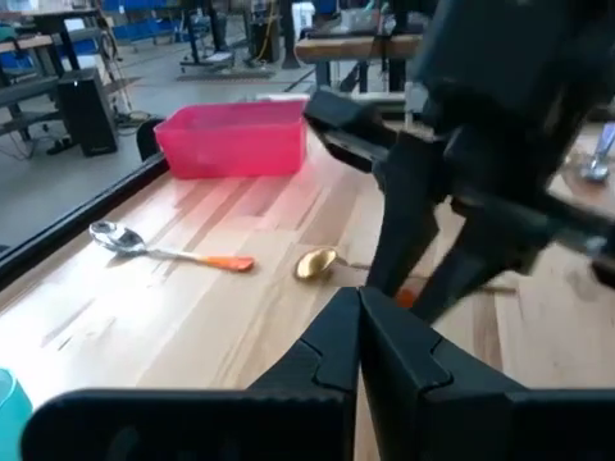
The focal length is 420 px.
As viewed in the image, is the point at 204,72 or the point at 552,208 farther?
the point at 204,72

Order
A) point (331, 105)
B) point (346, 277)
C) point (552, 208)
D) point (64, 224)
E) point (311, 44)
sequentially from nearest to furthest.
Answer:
point (552, 208)
point (331, 105)
point (346, 277)
point (64, 224)
point (311, 44)

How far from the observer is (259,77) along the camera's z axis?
509.9 centimetres

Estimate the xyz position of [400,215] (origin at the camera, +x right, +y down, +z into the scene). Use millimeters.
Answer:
(41, -6, 183)

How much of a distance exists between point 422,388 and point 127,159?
11.637 feet

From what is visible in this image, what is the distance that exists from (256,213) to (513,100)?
0.345m

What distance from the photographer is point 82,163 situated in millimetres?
3308

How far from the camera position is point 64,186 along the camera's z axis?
2.918 m

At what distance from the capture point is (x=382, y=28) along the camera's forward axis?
165.0cm

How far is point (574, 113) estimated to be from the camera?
0.481 ft

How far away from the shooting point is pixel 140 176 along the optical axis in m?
0.542

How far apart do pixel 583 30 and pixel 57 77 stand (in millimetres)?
4157

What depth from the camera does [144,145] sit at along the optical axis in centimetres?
66.1

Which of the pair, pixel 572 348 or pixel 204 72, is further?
pixel 204 72

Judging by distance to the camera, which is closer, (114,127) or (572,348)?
(572,348)

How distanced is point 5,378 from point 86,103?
3623 millimetres

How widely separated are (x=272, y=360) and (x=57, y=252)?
277 millimetres

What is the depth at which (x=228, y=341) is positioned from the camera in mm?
291

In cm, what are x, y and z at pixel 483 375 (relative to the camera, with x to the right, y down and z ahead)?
(2.6, 2.1, 6.0)

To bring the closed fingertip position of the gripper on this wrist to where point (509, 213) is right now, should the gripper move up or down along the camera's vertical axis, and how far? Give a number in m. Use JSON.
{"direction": "up", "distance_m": 0.027}

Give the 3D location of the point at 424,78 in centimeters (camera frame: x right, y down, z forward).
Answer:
(4.1, -5.3, 14.4)

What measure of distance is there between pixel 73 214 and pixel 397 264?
398 mm

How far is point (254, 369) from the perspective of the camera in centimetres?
26.7

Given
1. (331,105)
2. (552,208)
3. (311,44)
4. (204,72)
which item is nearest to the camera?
(552,208)

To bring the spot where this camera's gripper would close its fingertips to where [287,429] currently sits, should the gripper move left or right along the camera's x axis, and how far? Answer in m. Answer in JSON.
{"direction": "left", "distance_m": 0.016}

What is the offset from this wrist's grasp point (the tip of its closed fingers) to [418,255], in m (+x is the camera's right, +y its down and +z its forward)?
(0.036, -0.009, 0.077)

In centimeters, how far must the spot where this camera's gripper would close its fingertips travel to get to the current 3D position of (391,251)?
8.1
